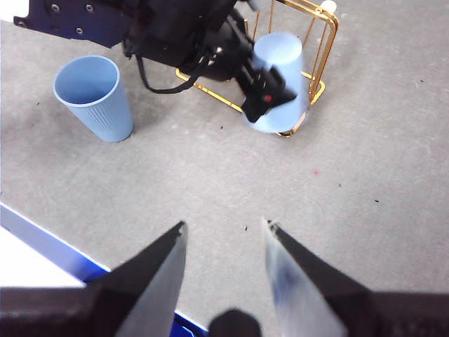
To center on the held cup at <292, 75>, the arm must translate right.
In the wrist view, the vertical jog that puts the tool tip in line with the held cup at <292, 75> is 0.04 m up.
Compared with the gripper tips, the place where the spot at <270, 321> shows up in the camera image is lower.
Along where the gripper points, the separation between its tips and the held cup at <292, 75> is 0.25 m.
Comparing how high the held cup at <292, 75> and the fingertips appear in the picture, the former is higher.
